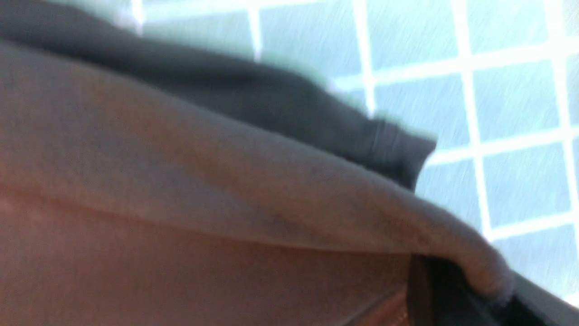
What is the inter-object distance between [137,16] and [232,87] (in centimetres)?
5.1

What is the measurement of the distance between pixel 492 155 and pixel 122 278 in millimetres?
180

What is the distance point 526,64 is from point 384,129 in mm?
81

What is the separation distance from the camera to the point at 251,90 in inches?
7.44

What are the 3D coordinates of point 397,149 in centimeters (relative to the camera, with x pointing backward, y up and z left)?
(-19.7, 1.0, -4.8)

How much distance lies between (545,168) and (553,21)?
0.07m

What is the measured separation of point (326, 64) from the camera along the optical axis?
0.19 metres

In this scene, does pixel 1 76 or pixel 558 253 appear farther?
pixel 558 253

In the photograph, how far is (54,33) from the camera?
17.3cm

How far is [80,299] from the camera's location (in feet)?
0.54

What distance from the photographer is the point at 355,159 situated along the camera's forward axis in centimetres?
19.4

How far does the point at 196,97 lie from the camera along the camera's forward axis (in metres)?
0.19

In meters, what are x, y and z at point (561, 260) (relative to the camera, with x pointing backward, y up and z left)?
(-0.215, -0.047, -0.137)

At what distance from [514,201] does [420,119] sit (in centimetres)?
6.5

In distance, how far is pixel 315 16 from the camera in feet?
0.63

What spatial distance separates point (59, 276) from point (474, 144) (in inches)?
7.66

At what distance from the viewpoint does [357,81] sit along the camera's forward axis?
0.642 feet

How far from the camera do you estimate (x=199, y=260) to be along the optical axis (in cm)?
17.1

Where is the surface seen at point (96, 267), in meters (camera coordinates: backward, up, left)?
(-0.166, -0.039, 0.081)
